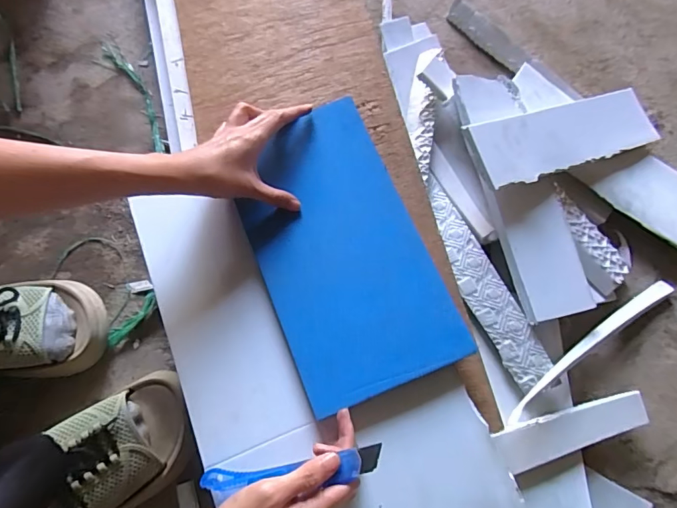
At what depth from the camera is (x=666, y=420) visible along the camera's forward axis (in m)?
0.49

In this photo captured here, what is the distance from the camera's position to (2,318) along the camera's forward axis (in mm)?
452

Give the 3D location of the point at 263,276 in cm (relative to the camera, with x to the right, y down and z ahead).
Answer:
(-7.1, 2.1, 42.7)

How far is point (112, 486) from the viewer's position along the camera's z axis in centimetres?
41.8

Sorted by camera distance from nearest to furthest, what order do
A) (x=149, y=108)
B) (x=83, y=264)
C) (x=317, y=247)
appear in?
(x=317, y=247) → (x=83, y=264) → (x=149, y=108)

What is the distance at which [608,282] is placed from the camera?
0.51m

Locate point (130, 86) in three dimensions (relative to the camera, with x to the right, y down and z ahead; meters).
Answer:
(-0.281, -0.226, 0.607)

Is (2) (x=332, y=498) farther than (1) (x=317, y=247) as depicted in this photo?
No

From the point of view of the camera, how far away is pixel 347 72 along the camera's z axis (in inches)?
20.34

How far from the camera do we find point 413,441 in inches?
15.19

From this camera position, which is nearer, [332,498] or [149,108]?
[332,498]

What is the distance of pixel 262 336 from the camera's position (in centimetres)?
41.4

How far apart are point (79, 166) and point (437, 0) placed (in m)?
0.56

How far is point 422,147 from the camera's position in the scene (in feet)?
1.74

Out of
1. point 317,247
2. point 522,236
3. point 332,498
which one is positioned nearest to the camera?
point 332,498

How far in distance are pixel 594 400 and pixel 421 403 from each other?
210 millimetres

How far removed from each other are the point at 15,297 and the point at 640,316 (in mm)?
673

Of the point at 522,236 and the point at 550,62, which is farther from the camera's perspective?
the point at 550,62

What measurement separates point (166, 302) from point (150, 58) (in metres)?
0.39

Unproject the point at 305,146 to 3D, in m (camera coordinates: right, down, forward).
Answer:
(-0.033, -0.109, 0.455)

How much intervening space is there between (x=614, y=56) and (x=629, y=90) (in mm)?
95

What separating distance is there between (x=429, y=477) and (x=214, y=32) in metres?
0.53

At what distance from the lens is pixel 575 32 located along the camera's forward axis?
643mm
